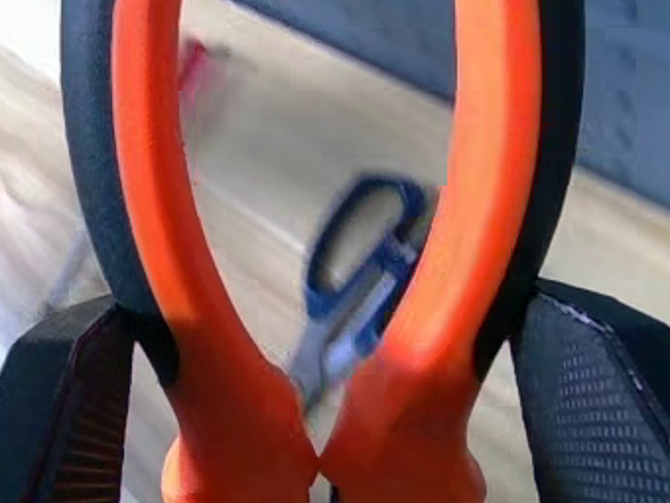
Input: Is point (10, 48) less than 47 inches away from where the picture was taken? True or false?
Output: true
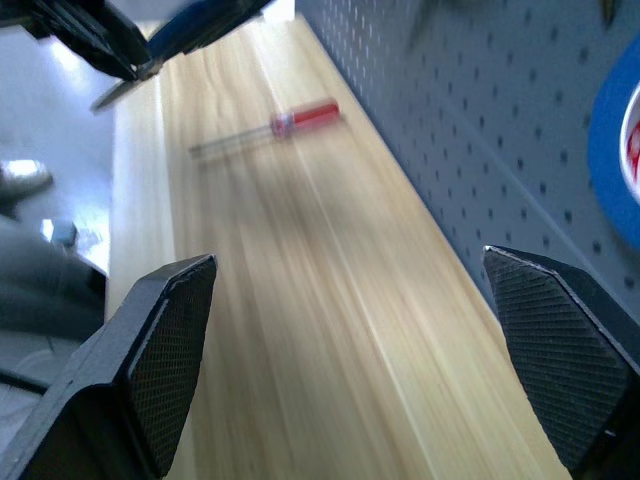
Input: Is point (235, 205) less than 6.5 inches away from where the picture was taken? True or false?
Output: false
